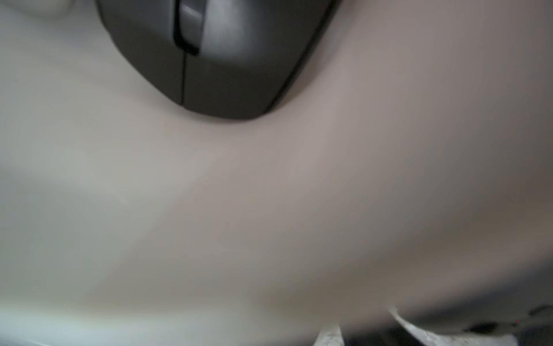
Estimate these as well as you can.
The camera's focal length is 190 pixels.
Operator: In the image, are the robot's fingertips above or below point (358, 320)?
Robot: In the image, the robot's fingertips are above point (358, 320).
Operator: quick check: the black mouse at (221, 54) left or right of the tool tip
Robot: Pretty sure it's left.
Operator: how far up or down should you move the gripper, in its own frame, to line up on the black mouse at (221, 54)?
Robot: Moving 0.091 m up aligns it.
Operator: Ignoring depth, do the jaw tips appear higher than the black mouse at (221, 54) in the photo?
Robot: No.
